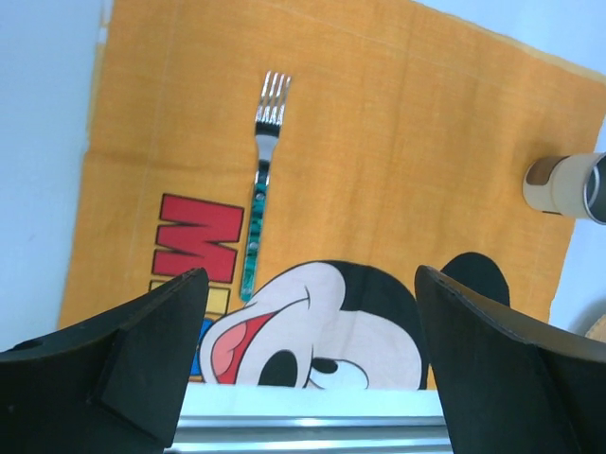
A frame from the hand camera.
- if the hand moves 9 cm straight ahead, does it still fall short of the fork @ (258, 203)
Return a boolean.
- true
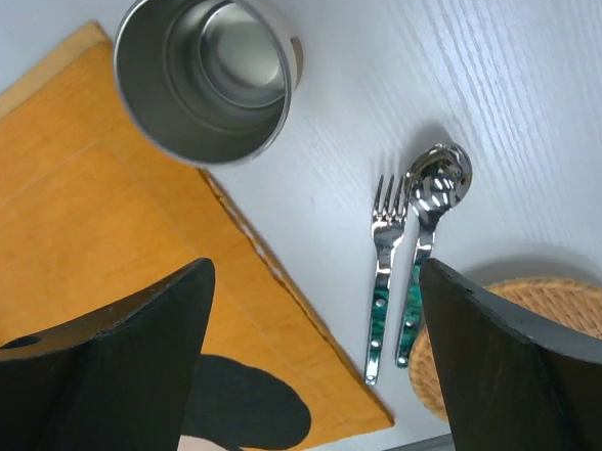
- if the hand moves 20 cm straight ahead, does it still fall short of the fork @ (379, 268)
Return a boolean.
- false
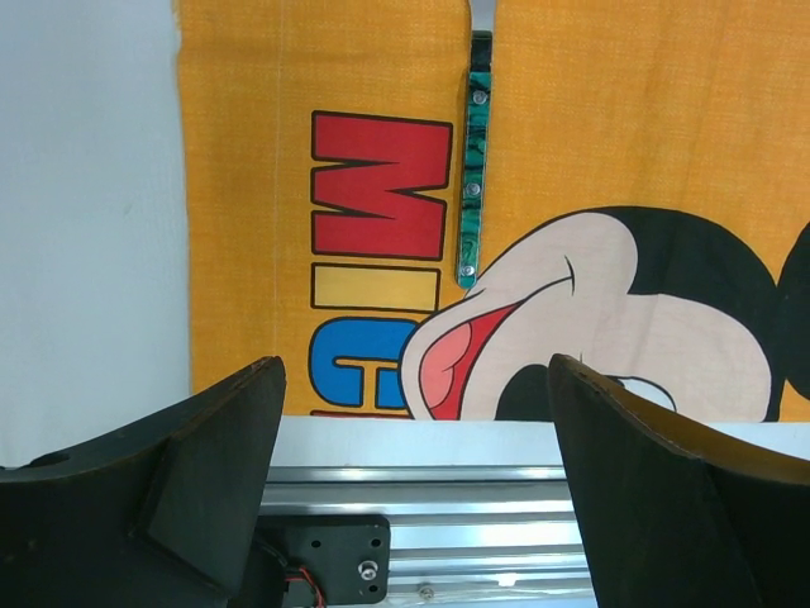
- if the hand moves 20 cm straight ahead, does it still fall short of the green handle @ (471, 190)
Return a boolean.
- false
